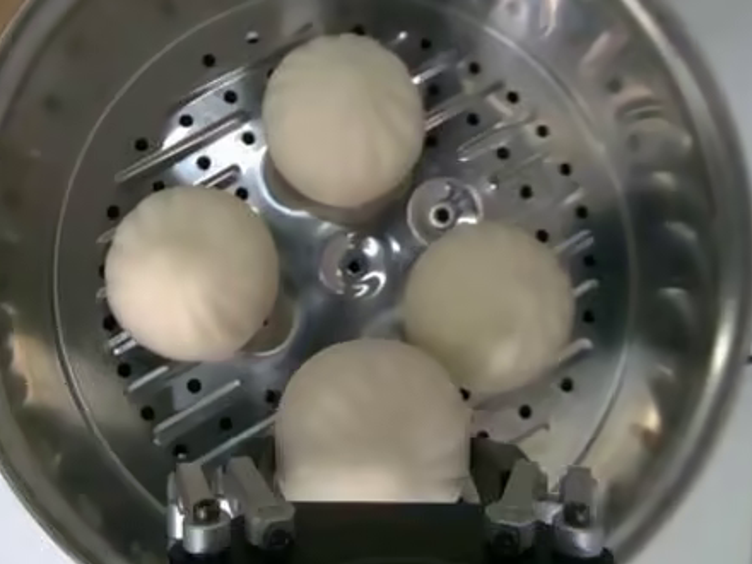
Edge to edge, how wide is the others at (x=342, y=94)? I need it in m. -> It's about 0.071 metres across.
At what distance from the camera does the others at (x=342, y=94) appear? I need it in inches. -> Its depth is about 9.2 inches.
